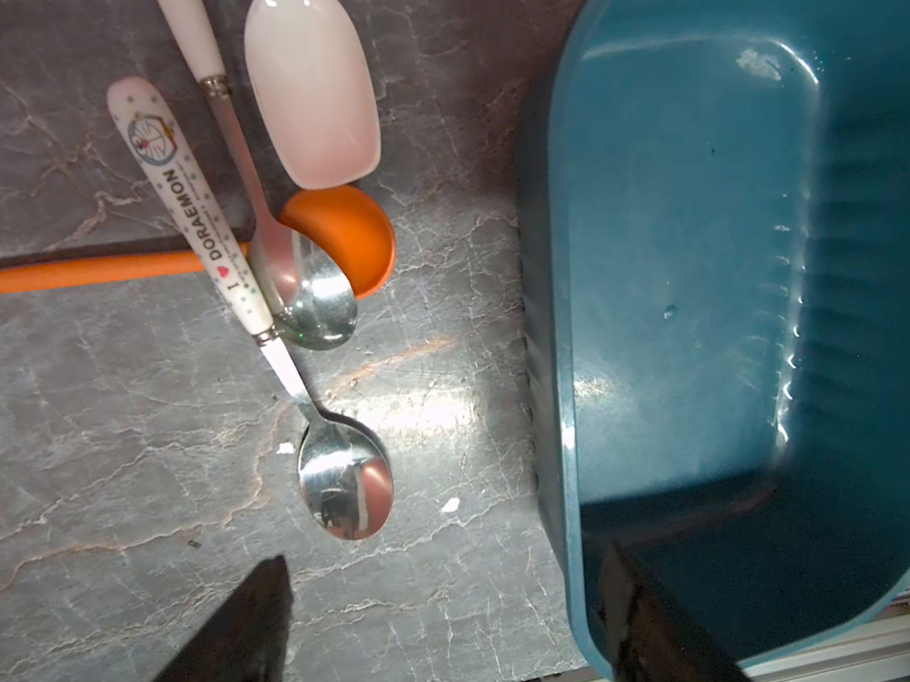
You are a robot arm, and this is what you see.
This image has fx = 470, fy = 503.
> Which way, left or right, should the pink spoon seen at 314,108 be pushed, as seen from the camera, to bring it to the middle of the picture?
right
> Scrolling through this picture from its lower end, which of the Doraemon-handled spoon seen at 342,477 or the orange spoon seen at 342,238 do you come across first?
the Doraemon-handled spoon
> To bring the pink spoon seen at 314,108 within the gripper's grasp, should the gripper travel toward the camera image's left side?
yes
